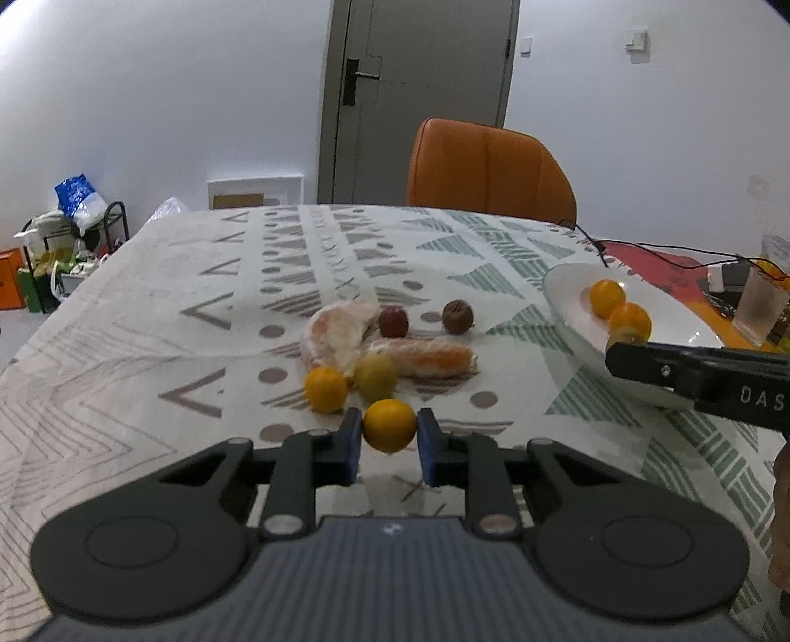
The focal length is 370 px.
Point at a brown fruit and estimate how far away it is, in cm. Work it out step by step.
Position in the image: (456, 315)
Edges: (458, 300), (458, 334)
Span in the image = 334 - 300 = 34 px
Physical span ≈ 2.7 cm
Distance = focal length · physical span / span in the image = 370 · 2.7 / 34 = 29.4 cm
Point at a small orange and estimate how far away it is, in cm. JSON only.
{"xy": [629, 315], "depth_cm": 26.7}
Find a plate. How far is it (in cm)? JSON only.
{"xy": [569, 282], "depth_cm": 32.9}
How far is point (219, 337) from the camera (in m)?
0.243
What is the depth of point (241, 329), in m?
0.256
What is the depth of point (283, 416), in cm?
19.6
